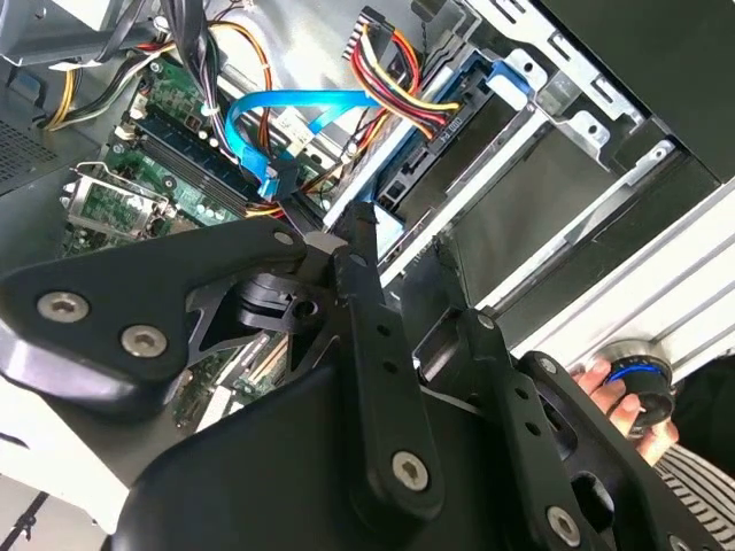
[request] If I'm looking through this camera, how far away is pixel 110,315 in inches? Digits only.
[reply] 2.6
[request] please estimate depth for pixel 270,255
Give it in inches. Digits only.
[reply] 3.9
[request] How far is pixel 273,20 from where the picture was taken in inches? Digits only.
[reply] 12.0
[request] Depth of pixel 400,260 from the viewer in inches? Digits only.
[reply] 8.5
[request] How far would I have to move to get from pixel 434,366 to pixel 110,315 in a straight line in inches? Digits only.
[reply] 3.1
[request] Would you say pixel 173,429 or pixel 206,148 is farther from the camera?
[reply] pixel 206,148
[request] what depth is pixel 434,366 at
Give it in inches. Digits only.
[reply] 4.7
